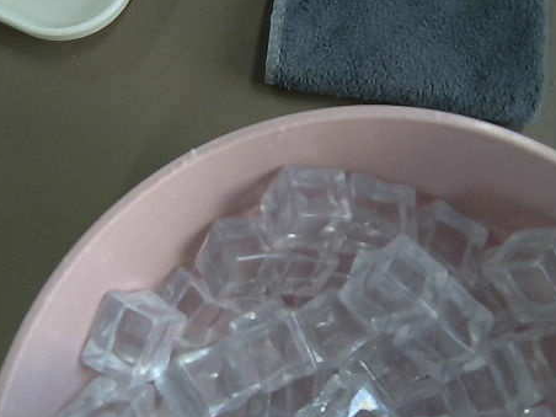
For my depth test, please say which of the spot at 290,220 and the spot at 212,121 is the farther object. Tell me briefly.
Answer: That would be the spot at 212,121.
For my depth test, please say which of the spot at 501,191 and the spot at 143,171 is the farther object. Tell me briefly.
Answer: That would be the spot at 143,171.
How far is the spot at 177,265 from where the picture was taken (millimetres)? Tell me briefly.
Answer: That's 194 millimetres.
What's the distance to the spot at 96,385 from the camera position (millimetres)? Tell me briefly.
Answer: 172 millimetres from the camera.
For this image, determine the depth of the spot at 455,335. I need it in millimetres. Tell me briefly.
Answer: Maybe 179 millimetres.
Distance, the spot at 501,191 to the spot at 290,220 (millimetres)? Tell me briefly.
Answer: Best guess: 64 millimetres.
